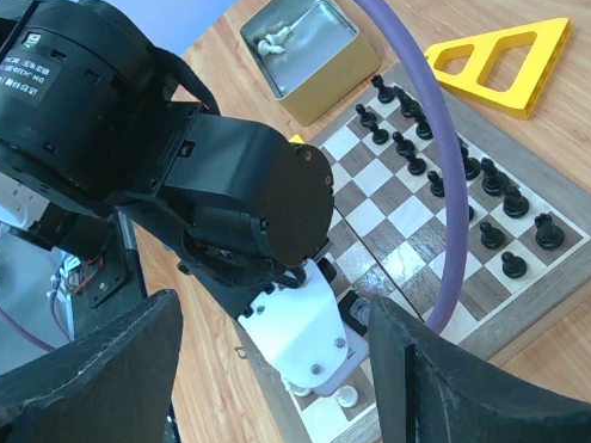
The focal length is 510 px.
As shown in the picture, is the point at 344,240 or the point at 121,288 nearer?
the point at 344,240

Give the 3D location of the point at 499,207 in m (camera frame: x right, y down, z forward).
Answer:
(0.153, -0.010, 0.383)

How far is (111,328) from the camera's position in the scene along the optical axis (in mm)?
111

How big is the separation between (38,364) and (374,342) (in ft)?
0.265

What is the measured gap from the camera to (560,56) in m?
0.446

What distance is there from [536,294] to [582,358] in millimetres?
49

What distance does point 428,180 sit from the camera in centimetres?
41.0

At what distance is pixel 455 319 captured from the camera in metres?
0.360

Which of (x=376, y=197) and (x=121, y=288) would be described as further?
(x=121, y=288)

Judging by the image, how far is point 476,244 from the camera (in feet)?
1.245

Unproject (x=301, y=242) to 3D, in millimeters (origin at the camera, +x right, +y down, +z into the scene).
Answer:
(3, 10, 235)

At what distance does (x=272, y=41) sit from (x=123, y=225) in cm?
32.2

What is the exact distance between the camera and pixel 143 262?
65.0cm

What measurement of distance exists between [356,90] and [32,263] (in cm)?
58.8

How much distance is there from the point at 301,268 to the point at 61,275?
0.546m

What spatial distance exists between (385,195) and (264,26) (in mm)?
382

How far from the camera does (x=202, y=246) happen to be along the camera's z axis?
28.7 cm

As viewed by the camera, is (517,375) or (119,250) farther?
(119,250)

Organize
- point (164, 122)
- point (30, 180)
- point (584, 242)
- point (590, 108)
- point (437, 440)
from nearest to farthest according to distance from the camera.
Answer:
point (437, 440) < point (30, 180) < point (164, 122) < point (584, 242) < point (590, 108)

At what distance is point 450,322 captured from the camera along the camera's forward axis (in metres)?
0.360

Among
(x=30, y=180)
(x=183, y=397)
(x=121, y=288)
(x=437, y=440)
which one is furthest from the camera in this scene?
(x=121, y=288)

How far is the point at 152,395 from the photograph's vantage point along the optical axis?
11.7 cm

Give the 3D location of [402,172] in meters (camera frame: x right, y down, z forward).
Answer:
(0.094, -0.042, 0.450)
